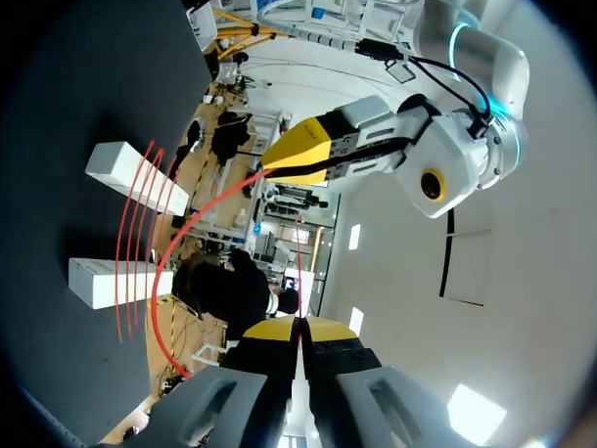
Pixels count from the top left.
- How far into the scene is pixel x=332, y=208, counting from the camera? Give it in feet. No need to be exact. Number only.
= 17
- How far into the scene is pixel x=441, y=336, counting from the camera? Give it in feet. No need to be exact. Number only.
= 4
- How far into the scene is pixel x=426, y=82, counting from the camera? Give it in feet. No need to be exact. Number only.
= 6
